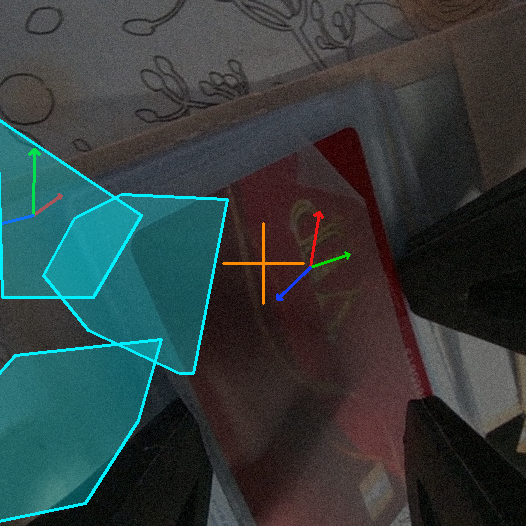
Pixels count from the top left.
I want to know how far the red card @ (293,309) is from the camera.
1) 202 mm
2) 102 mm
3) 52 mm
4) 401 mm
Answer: 2)
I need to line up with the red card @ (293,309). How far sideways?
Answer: 4 mm to the left
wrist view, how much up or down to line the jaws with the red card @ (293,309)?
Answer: 15 mm up
